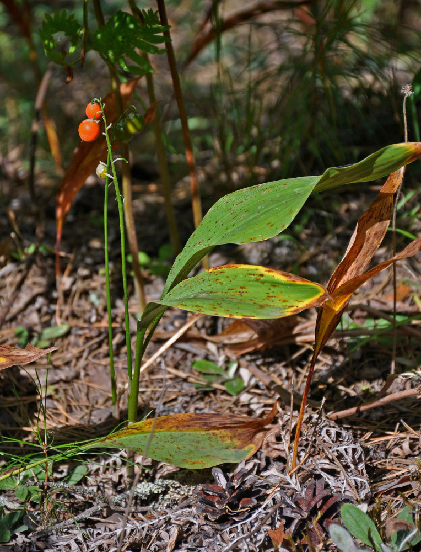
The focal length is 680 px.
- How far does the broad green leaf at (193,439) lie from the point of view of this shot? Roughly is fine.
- 42 centimetres
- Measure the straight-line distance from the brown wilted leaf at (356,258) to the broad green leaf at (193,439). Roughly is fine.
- 15 centimetres
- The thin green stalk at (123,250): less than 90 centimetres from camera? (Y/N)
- Y
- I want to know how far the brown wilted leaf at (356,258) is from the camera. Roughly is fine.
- 42 centimetres
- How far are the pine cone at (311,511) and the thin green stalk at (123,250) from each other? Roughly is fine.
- 19 centimetres
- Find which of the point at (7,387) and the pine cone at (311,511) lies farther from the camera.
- the point at (7,387)
